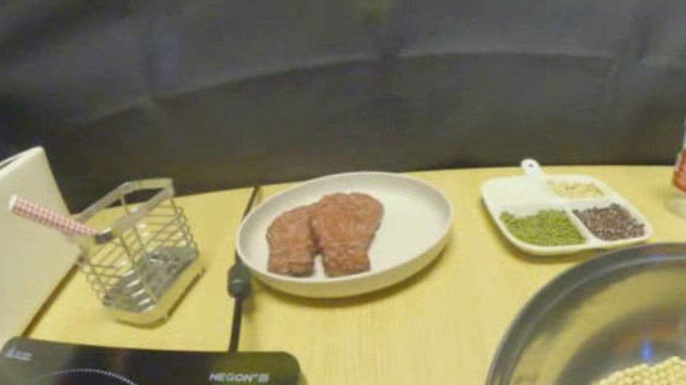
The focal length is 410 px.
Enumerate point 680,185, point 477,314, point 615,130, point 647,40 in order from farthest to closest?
point 615,130, point 647,40, point 680,185, point 477,314

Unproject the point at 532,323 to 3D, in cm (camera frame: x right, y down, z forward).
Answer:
(8.8, 7.0, 16.4)

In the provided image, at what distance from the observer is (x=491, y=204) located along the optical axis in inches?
16.80

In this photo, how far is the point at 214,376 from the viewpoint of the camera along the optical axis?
0.20 meters

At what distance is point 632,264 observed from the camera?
186mm

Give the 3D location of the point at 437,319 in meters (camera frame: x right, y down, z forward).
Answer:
(0.070, 0.110, 0.285)

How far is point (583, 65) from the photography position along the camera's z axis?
47.2cm

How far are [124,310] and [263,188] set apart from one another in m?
0.31

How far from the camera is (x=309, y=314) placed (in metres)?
0.32

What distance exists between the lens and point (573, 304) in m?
0.18

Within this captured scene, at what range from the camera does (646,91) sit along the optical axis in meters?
0.46

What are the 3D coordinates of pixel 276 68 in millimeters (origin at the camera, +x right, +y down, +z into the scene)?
(-101, -196, 532)

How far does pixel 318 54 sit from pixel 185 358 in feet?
1.47

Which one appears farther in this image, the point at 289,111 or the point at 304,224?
the point at 289,111

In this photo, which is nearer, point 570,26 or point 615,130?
point 570,26

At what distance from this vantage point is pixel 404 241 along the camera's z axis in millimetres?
398

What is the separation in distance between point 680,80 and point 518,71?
26.9 centimetres

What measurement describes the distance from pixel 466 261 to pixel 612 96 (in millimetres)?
391

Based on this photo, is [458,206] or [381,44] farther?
[381,44]

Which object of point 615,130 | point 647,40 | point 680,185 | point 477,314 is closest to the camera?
point 477,314

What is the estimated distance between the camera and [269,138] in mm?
577

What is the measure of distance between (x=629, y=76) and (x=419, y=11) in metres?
0.32

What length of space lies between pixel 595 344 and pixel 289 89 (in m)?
0.50
